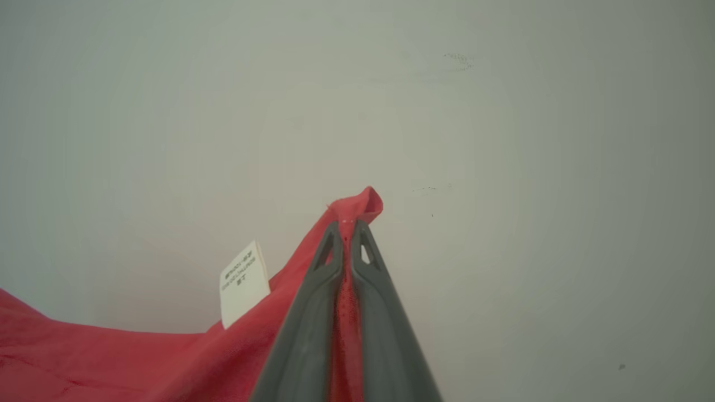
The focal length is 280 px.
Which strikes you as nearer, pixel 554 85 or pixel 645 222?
pixel 645 222

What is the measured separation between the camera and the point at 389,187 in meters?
0.332

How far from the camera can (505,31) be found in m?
0.288

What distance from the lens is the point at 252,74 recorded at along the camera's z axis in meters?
0.343

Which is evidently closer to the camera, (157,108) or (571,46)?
(571,46)

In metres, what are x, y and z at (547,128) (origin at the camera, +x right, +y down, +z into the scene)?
(0.201, -0.101, 0.286)

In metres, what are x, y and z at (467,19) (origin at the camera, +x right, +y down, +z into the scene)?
(0.121, -0.226, 0.297)

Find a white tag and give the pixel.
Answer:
(242, 282)

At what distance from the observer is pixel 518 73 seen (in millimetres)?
288

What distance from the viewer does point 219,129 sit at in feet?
1.176

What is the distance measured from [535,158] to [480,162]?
55mm

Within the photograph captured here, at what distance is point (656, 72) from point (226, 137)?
1.596ft

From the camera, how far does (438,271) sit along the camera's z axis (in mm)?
303

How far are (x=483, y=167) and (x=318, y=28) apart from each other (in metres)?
0.260

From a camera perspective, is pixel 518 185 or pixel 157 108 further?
pixel 157 108

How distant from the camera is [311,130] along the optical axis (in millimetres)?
340

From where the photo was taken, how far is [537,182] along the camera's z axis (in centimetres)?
28.9

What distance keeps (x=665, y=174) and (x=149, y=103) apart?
0.611 meters

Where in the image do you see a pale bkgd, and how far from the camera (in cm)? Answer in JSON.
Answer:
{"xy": [502, 140], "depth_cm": 29.9}
